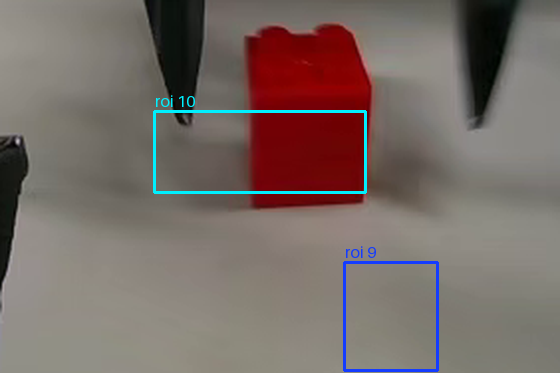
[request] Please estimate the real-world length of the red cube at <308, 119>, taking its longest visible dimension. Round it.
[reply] about 5 centimeters
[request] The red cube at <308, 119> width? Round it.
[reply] about 3 centimeters
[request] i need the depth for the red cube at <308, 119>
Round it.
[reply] about 20 centimeters
